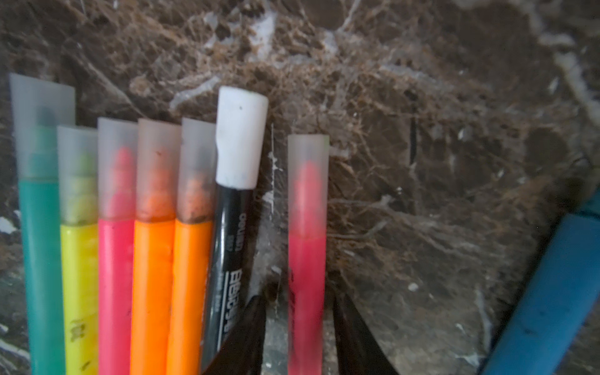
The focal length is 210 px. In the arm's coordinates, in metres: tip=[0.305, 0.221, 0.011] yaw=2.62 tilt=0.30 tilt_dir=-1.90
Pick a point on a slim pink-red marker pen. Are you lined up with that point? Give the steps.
Slim pink-red marker pen: at (306, 260)
Spot straight below the gripper: (300, 306)
Offset right in the image ≈ 0.004 m
Offset up in the image ≈ 0.028 m
Image right, in the arm's axes = (cos(yaw), sin(yaw)) = (cos(2.62), sin(2.62)) = (-0.867, 0.498)
Image up, in the arm's axes = (-sin(yaw), cos(yaw)) = (-0.498, -0.867)
Move = offset right × image right + offset up × image up = 0.004 × (-0.867, 0.498) + 0.028 × (-0.498, -0.867) = (-0.017, -0.022) m
New position = tip + move = (0.305, 0.221) + (-0.017, -0.022) = (0.288, 0.199) m
Length of the move = √((-0.017)² + (-0.022)²) = 0.028 m
Lined up (within 0.02 m)? 0.028 ≥ 0.02, so no
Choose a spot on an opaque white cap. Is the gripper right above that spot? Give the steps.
Opaque white cap: at (242, 140)
Spot straight below the gripper: (300, 306)
Offset right in the image ≈ -0.020 m
Offset up in the image ≈ 0.068 m
Image right, in the arm's axes = (cos(yaw), sin(yaw)) = (cos(2.62), sin(2.62)) = (-0.867, 0.498)
Image up, in the arm's axes = (-sin(yaw), cos(yaw)) = (-0.498, -0.867)
Move = offset right × image right + offset up × image up = -0.020 × (-0.867, 0.498) + 0.068 × (-0.498, -0.867) = (-0.017, -0.069) m
New position = tip + move = (0.305, 0.221) + (-0.017, -0.069) = (0.288, 0.152) m
Length of the move = √((-0.017)² + (-0.069)²) = 0.071 m
Lined up (within 0.02 m)? 0.071 ≥ 0.02, so no
